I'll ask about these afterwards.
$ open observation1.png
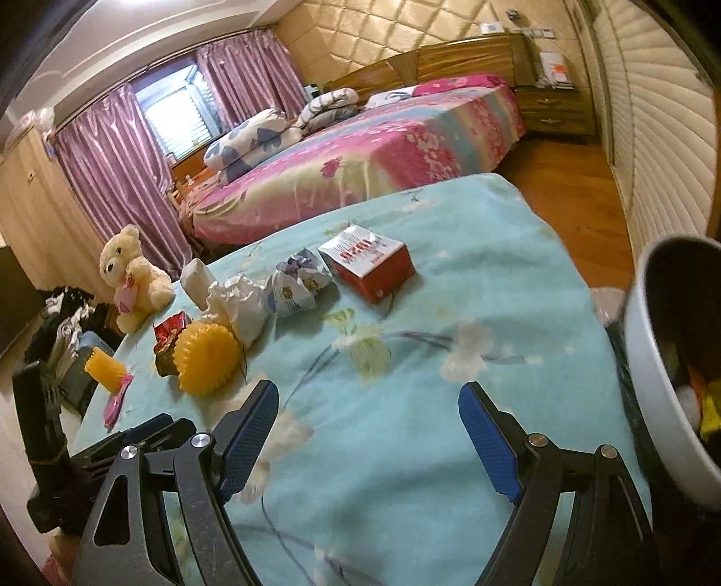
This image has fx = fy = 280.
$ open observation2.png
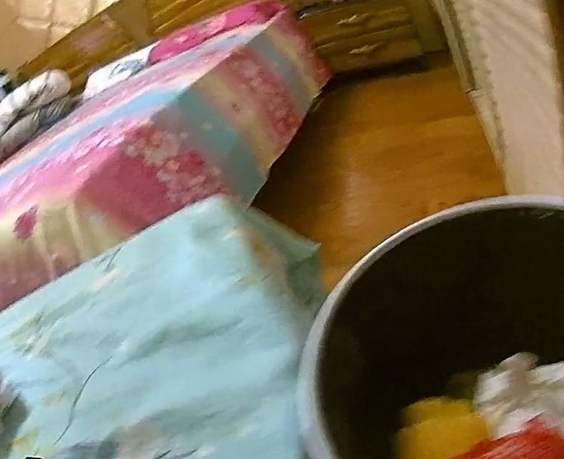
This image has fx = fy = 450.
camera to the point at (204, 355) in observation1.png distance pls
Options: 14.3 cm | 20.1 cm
20.1 cm
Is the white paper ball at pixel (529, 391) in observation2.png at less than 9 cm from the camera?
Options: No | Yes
No
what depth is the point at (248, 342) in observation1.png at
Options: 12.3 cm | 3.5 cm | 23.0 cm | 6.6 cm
23.0 cm
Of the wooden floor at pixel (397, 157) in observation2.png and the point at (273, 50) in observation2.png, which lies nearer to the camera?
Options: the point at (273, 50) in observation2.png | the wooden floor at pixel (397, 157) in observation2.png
the wooden floor at pixel (397, 157) in observation2.png
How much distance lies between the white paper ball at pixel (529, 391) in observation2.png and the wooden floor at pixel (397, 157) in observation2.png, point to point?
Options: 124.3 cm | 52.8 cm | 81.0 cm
124.3 cm
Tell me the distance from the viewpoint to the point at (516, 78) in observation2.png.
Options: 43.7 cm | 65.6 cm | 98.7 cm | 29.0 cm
65.6 cm
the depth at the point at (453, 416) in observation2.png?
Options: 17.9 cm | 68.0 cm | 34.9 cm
17.9 cm
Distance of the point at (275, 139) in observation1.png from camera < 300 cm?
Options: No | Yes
Yes
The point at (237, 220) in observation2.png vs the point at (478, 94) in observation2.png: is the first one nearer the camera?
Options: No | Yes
Yes
